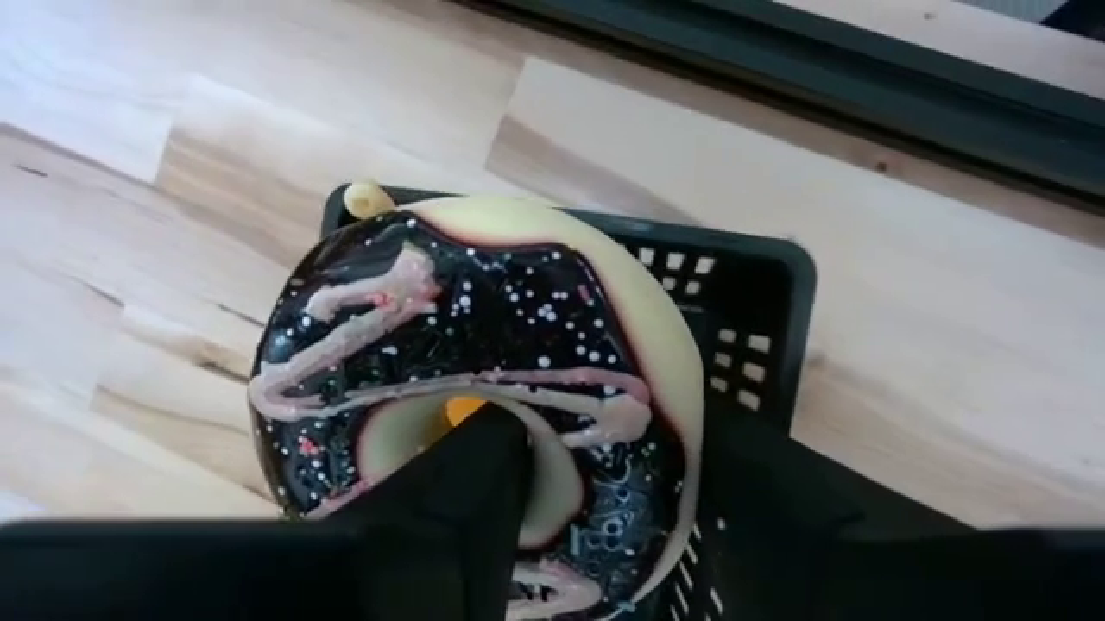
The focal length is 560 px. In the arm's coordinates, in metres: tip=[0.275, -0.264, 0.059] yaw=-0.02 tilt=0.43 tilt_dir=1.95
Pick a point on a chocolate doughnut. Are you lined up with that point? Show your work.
Chocolate doughnut: at (475, 370)
Going straight down, the gripper lands at: (607, 409)
Gap right in the image ~ -0.018 m
Gap up in the image ~ 0.010 m
Image right, in the arm's axes = (cos(yaw), sin(yaw)) = (cos(-0.02), sin(-0.02)) = (1.000, -0.020)
Image up, in the arm's axes = (-sin(yaw), cos(yaw)) = (0.020, 1.000)
Move = gap right * image right + gap up * image up = -0.018 * (1.000, -0.020) + 0.010 * (0.020, 1.000) = (-0.018, 0.010) m
Target = tip + move = (0.275, -0.264) + (-0.018, 0.010) = (0.257, -0.254) m
Distance to move = sqrt((-0.018)**2 + 0.010**2) = 0.021 m
Lined up (within 0.02 m)? 0.021 >= 0.02, so no
